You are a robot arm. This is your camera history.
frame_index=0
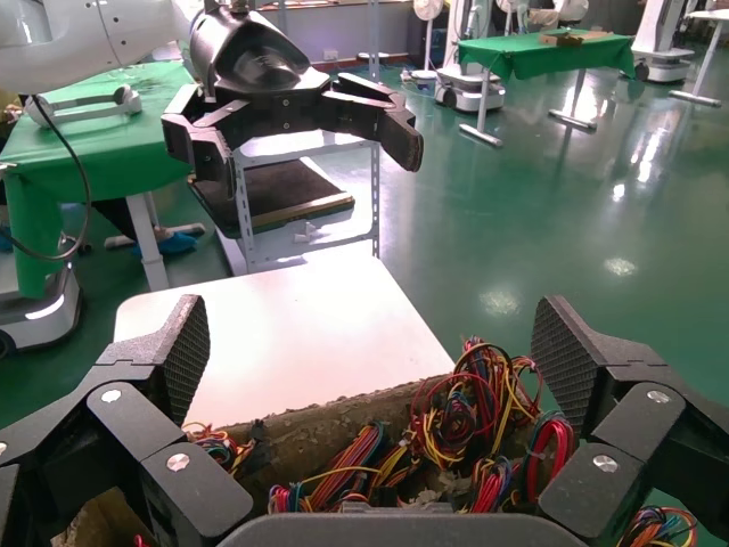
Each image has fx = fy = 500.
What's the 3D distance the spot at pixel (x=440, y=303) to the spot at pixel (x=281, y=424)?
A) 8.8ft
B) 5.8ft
B
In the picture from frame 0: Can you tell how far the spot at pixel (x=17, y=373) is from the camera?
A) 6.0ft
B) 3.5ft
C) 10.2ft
A
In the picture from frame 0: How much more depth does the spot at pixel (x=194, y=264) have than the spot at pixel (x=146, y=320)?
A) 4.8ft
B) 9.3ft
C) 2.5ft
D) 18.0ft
A
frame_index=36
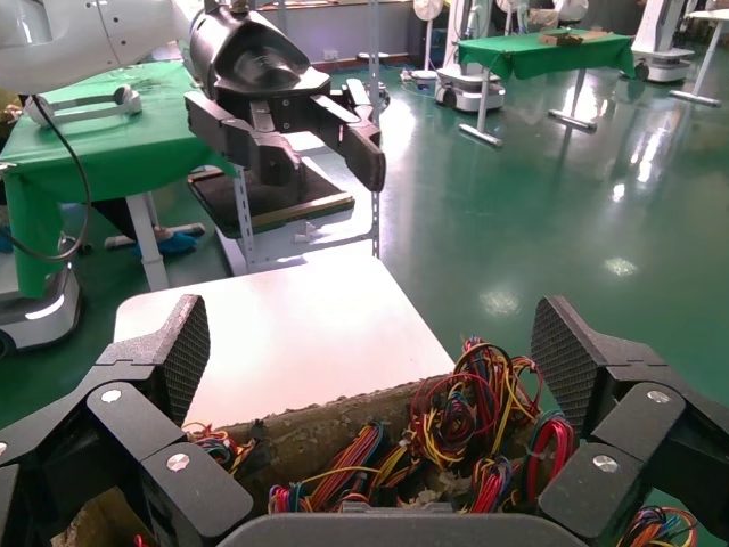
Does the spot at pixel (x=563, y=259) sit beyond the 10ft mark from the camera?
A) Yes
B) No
B
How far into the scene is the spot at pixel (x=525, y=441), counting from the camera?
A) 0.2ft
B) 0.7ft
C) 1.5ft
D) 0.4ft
C
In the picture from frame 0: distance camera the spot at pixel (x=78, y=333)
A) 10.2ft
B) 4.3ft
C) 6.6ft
C
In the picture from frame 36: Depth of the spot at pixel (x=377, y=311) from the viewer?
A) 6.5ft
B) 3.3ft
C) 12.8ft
B
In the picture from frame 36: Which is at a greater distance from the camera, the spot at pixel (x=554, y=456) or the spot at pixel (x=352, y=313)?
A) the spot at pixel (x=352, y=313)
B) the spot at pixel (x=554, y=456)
A
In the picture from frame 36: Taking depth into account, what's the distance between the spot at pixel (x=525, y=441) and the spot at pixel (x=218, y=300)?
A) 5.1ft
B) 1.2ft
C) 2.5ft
C
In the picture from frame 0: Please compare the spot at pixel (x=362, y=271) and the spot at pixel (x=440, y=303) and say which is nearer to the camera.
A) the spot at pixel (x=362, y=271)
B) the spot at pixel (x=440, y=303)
A
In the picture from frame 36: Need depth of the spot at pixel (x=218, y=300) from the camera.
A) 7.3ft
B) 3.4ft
B
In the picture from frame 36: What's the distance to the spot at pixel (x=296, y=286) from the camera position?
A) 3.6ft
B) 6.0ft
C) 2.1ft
A
